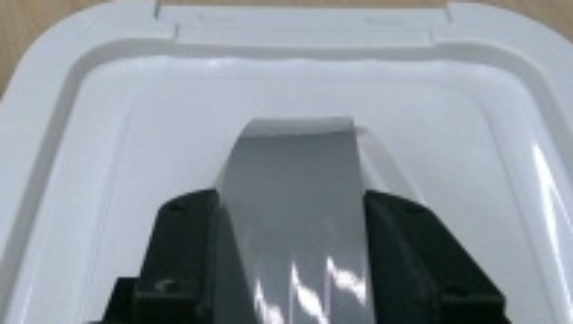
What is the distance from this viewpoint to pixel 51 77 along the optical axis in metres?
0.178

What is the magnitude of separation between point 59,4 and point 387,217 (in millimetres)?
384

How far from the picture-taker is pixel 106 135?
0.176 metres

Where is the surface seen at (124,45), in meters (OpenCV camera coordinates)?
(-0.050, -0.036, 0.193)

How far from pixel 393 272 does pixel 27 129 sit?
11.6 centimetres

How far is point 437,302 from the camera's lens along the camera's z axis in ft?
0.243

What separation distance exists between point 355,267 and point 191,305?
30 millimetres

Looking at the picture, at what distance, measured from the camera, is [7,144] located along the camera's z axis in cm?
16.1

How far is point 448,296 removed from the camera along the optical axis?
0.074 m

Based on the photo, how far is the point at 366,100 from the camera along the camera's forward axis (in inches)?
7.80

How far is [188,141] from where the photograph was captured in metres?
0.179

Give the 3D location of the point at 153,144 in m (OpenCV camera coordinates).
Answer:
(-0.038, -0.005, 0.177)

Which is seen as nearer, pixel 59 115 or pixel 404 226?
pixel 404 226

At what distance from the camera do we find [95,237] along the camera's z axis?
15.5 cm

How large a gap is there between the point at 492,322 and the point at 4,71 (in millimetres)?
362

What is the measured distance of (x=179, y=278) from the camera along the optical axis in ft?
0.248

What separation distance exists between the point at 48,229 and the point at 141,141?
0.123ft

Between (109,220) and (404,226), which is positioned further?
(109,220)

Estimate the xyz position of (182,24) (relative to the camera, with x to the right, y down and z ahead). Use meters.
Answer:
(-0.033, -0.043, 0.200)

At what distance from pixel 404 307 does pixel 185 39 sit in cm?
13.7
